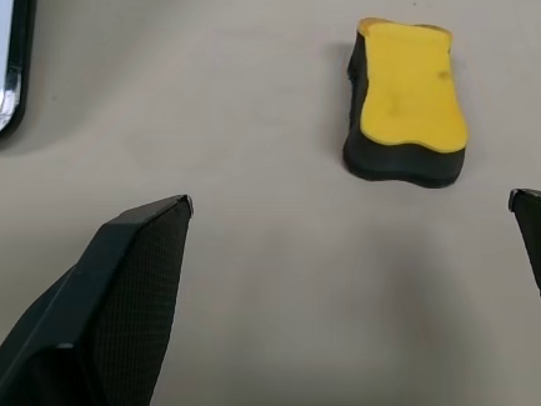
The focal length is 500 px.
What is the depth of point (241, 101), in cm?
18.5
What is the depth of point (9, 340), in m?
0.06
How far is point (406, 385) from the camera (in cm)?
12.2
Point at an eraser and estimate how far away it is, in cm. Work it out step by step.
Location: (407, 103)
Opposite edges: (350, 99), (460, 106)
Apparent size = sqrt((460 - 350)**2 + (106 - 99)**2) = 110 px
Physical size ~ 3.8 cm
Depth = focal length * physical size / apparent size = 500 * 3.8 / 110 = 17.3 cm
